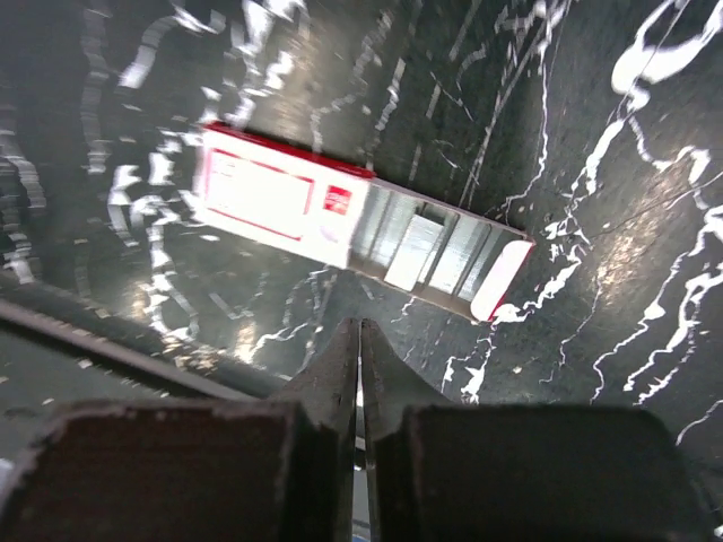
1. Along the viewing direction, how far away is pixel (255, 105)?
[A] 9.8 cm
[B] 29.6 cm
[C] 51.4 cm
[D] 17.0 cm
D
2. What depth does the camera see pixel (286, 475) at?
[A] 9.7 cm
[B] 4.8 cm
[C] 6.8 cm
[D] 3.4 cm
D
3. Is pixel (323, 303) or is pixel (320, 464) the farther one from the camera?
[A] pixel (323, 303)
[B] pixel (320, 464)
A
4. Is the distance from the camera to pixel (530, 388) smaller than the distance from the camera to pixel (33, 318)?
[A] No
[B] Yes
B
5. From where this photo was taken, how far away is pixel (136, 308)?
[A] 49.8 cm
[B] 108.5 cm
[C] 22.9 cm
C
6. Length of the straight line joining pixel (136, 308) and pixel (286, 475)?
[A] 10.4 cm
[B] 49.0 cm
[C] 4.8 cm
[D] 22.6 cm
D
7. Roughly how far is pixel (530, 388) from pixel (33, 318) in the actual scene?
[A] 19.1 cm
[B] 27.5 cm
B
